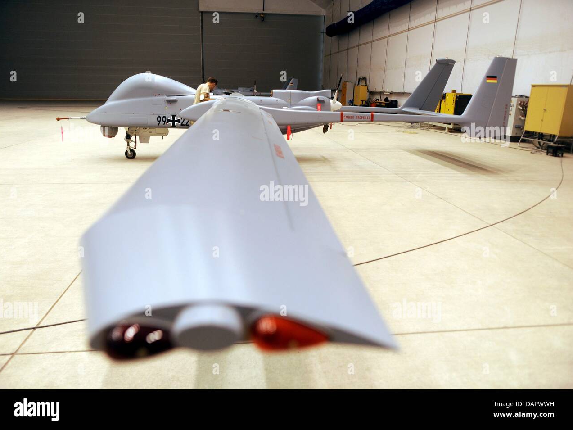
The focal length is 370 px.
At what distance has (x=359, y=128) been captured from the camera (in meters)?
18.0

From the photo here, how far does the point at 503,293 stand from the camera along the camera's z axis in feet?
11.0

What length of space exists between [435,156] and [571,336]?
316 inches

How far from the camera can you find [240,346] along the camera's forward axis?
2633mm

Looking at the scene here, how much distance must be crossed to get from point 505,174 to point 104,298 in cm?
900

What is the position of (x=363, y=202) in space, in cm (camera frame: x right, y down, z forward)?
(123, -19, 597)

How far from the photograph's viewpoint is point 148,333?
0.78 metres

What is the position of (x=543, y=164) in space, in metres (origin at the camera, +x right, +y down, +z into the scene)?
(6.38, -1.26, 9.34)

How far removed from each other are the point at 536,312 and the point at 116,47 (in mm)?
36652

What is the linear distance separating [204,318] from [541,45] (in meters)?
15.2

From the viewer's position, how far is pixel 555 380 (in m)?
2.35

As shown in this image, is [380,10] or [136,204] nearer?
[136,204]

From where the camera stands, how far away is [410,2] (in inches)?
795

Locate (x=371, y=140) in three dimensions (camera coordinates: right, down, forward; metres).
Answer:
(2.98, -2.60, 13.15)

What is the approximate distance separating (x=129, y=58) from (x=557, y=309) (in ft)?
119

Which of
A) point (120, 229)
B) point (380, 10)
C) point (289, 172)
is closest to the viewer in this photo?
point (120, 229)

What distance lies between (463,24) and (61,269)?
1775 cm

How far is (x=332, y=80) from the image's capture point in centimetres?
3425

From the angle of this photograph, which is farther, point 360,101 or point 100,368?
point 360,101

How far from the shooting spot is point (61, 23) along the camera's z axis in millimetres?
30891

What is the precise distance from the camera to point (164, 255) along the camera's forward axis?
809mm

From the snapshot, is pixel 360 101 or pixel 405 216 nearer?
pixel 405 216

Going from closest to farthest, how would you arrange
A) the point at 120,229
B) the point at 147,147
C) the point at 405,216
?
the point at 120,229 < the point at 405,216 < the point at 147,147
